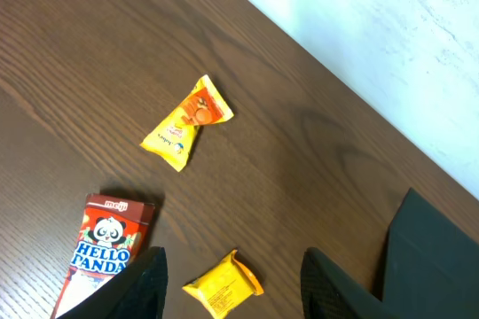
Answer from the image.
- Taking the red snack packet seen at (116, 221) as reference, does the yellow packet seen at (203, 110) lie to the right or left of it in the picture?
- Right.
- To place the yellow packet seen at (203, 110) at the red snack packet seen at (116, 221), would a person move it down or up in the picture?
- Down.
